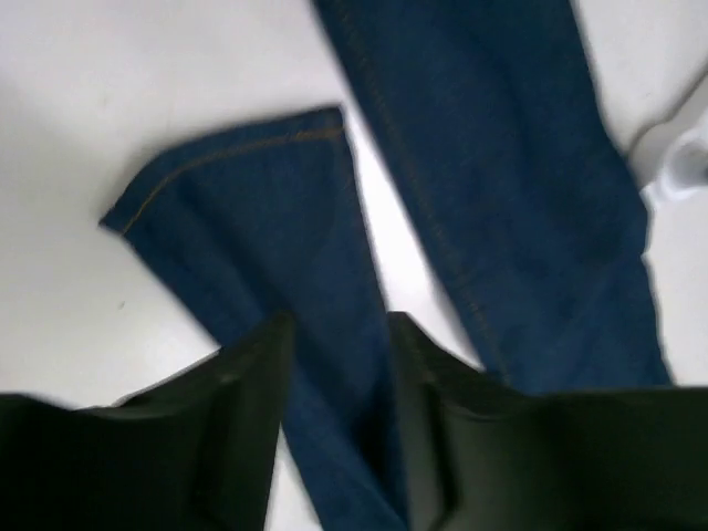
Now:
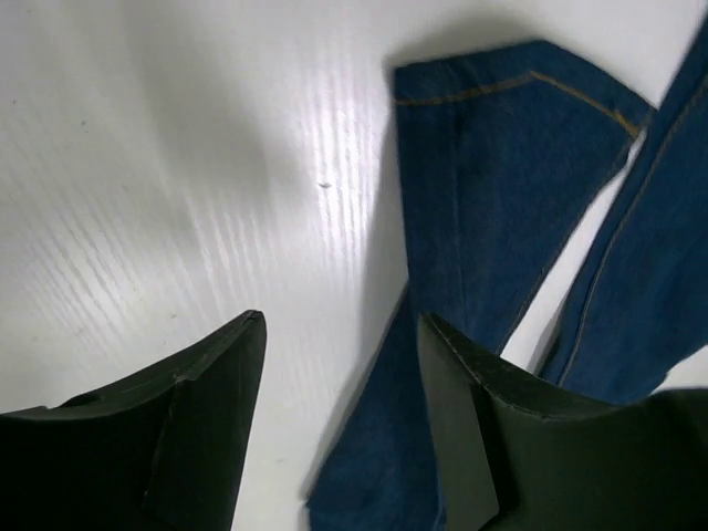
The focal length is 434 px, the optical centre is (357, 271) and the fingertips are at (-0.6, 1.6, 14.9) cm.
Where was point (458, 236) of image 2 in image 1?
[249, 292]
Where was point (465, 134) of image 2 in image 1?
[187, 216]
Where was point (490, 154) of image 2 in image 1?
[224, 217]
